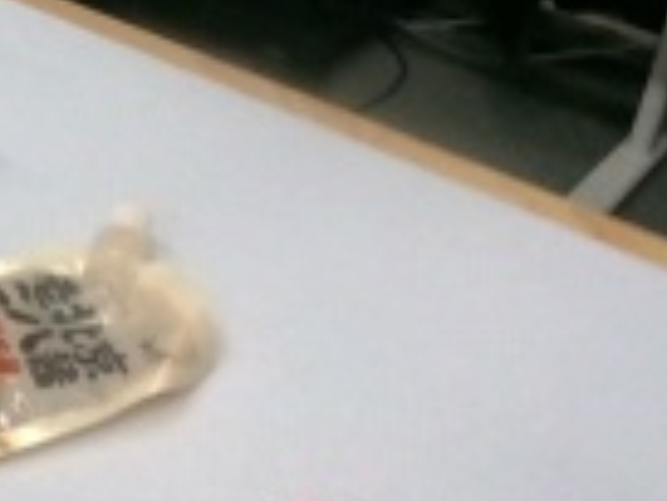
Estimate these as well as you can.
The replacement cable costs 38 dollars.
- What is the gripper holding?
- No gripper is visible in the photo, so nothing can be seen being held.
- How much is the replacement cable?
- 38 dollars
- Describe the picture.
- A blurry photo shows a cream-coloured package with black and red Chinese characters at the left of a white tabletop with a wood-coloured edge, with a dark floor beyond.
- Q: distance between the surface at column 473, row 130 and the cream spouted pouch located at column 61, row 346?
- 154.1 cm
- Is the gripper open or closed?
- I can't tell, because the gripper isn't in view.
